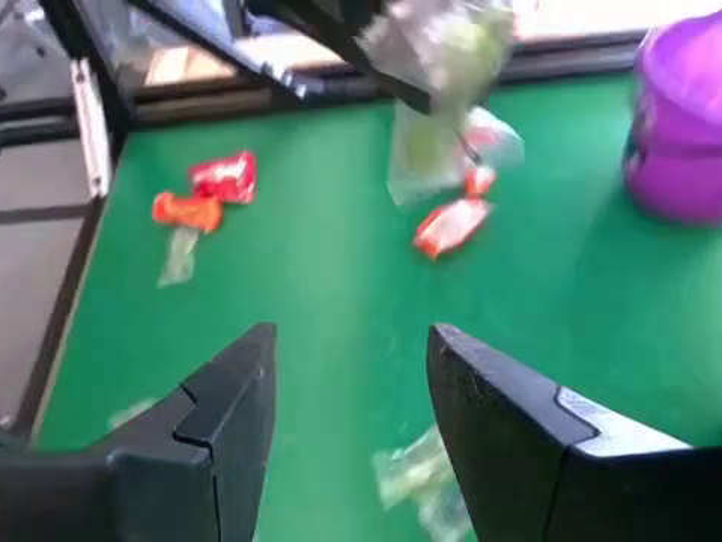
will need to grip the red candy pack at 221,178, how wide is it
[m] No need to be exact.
0.07
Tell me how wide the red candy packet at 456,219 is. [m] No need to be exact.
0.04
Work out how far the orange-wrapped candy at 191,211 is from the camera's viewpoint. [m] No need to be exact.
0.51
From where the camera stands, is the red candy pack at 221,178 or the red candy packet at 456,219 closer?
red candy packet
